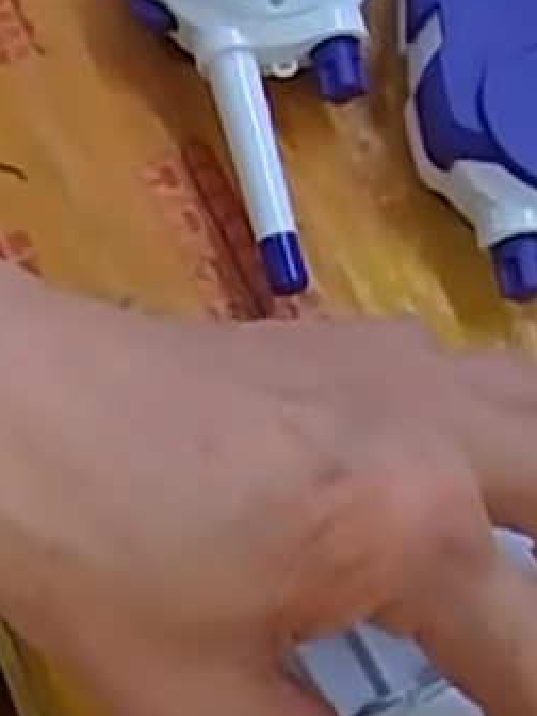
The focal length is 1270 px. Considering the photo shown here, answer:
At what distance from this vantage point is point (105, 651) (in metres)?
0.212

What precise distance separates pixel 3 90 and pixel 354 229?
0.330 ft

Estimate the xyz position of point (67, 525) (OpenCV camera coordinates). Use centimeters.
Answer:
(-3.2, 2.6, 20.4)

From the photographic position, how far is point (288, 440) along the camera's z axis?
0.686ft

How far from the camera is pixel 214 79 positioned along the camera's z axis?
31.5cm

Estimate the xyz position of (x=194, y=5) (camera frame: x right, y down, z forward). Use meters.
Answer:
(-0.018, -0.089, 0.313)

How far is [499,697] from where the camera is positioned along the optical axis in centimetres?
22.5

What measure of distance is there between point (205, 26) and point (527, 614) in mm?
165

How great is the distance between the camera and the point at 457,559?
8.18 inches

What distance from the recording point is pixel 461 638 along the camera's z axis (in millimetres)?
216

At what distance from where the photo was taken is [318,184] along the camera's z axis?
0.331 meters

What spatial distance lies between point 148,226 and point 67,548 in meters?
0.135

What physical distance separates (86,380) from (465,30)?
5.95 inches

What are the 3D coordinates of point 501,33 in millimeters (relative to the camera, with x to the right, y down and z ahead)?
(57, -79, 310)

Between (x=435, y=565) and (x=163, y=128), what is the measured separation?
16.1cm

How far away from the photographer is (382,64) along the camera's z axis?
339mm

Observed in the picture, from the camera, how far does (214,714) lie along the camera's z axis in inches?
8.73

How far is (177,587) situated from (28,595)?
0.083ft
